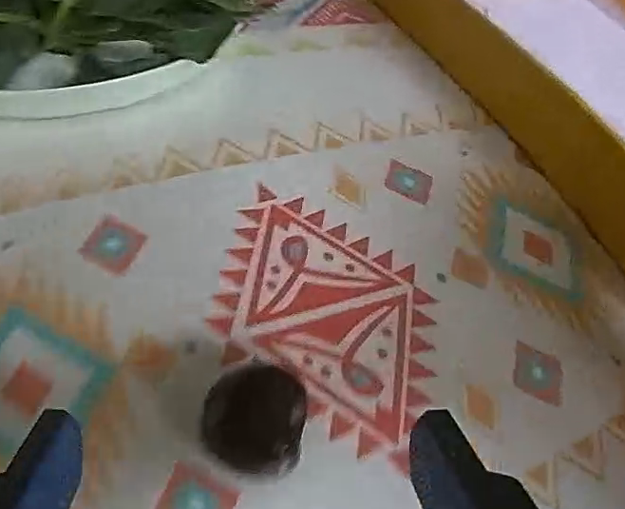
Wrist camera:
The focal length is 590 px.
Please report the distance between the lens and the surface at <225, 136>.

The camera is 22.9 centimeters from the surface at <225, 136>.

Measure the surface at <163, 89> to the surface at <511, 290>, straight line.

It's about 16.0 centimeters.

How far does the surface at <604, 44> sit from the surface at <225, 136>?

It comes to 30.3 centimeters.

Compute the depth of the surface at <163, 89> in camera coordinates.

23.4 centimeters.

